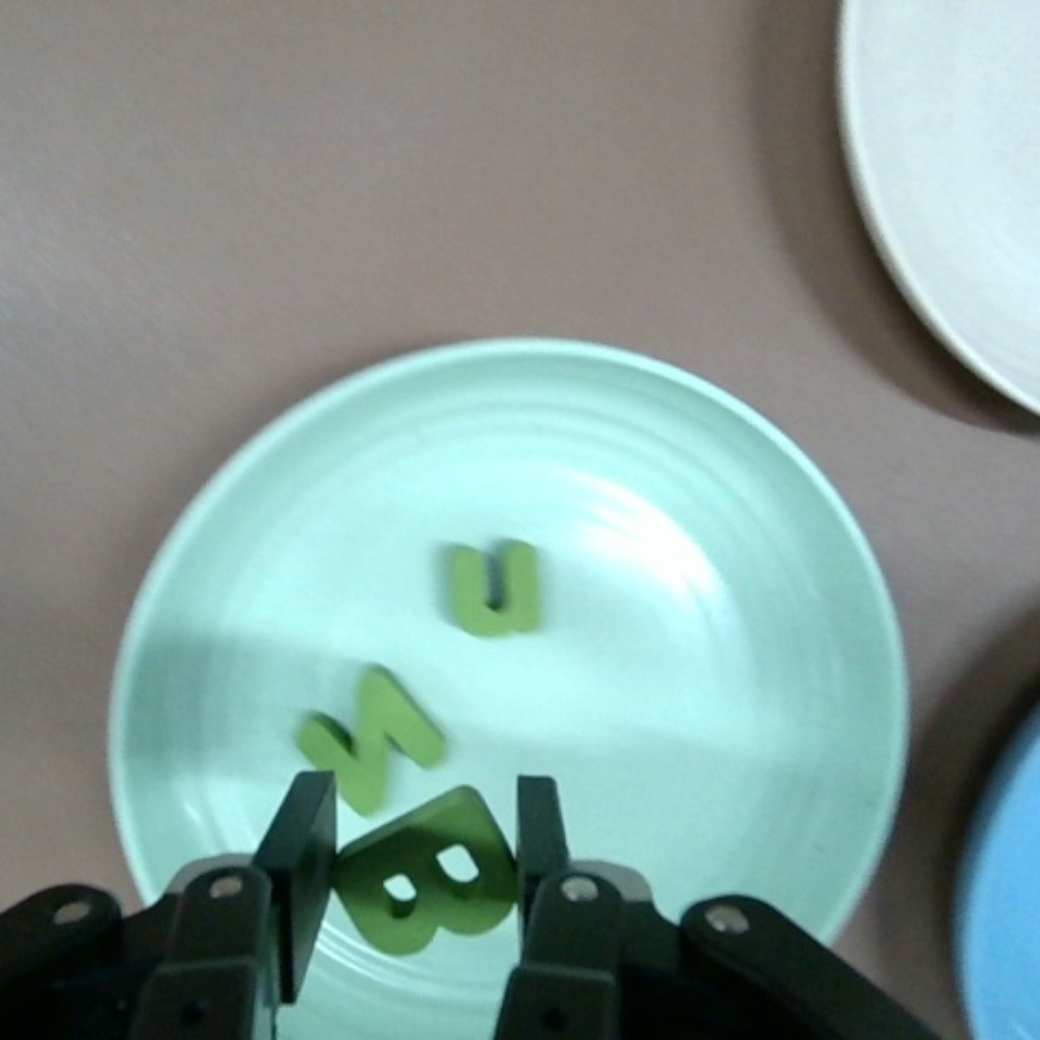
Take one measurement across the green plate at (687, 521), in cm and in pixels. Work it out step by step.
Actual size ≈ 19.5 cm
Edges: (114, 793), (877, 570)
Size in pixels = √((877 - 114)² + (793 - 570)²) = 795 px
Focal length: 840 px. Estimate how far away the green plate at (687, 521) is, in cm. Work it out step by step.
Depth = focal length × actual size / size in pixels = 840 × 19.5 / 795 = 20.6 cm
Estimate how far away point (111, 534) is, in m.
0.215
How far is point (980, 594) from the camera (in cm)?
24.5
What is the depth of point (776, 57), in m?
0.221
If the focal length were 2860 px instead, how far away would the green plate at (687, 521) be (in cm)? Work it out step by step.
Depth = focal length × actual size / size in pixels = 2860 × 19.5 / 795 = 70.2 cm
